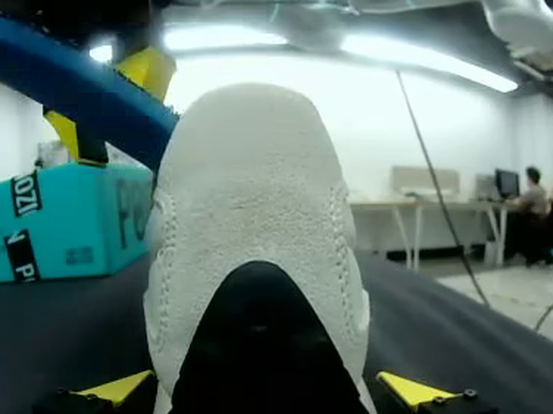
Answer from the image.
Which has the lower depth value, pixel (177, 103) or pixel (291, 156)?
pixel (291, 156)
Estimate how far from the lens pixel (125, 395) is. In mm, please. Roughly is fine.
71 mm
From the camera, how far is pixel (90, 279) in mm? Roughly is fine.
352 mm
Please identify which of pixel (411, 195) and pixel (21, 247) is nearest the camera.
pixel (21, 247)
